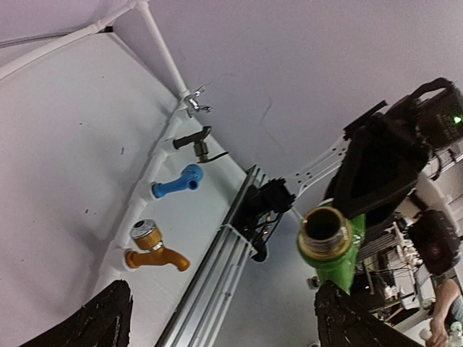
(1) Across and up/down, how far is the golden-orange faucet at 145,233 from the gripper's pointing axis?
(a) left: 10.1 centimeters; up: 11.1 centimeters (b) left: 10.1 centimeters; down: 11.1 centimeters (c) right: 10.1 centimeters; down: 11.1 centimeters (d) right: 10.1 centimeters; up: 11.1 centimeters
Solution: b
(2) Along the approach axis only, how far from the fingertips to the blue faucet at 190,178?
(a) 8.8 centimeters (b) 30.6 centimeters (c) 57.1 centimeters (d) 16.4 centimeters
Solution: b
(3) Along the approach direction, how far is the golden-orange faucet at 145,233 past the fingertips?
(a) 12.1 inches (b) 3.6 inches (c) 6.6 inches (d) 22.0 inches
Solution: c
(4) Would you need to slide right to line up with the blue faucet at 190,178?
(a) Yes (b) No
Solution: b
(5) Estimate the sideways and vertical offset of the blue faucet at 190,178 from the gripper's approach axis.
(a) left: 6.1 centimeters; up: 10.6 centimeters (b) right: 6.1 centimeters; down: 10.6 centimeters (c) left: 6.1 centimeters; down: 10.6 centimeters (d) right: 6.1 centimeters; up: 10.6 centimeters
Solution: c
